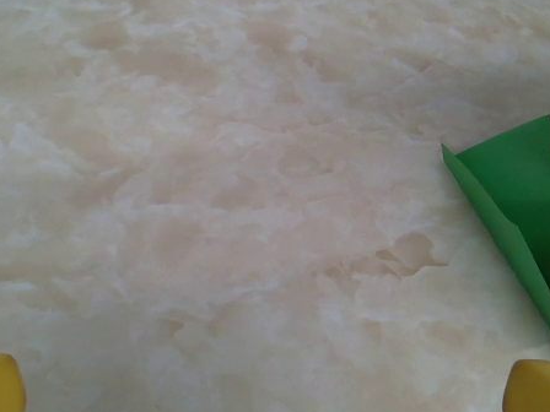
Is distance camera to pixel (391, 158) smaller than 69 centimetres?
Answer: yep
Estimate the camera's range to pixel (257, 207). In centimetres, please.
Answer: Its depth is about 30.0 centimetres.
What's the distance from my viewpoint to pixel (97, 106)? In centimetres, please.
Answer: 32.6 centimetres from the camera.
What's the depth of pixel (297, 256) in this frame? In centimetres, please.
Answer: 28.4 centimetres from the camera.
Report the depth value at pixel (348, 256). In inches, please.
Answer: Depth: 11.4 inches.
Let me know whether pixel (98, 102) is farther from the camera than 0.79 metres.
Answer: nope
